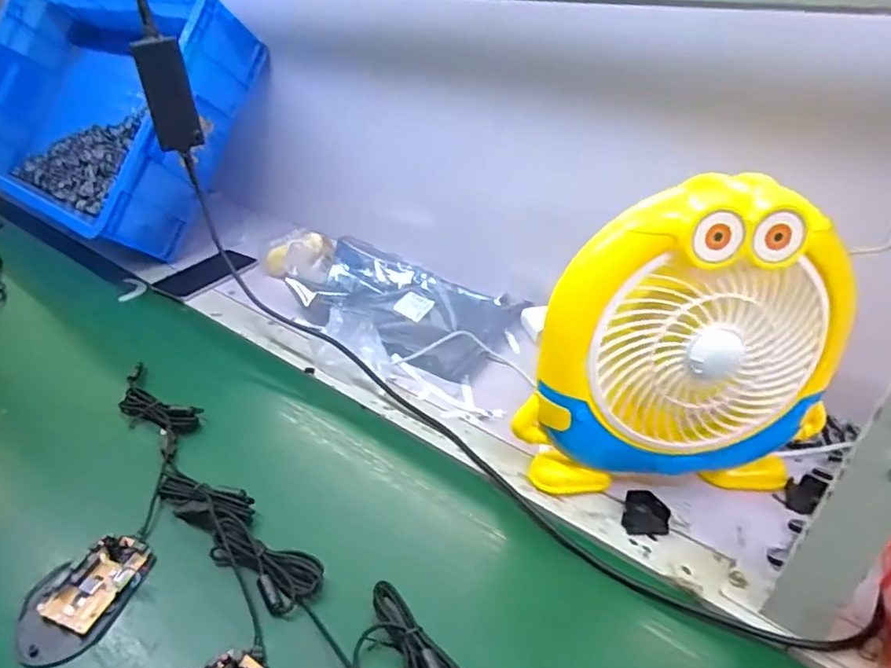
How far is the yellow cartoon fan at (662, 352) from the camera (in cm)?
49.4
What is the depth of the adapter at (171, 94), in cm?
67.2
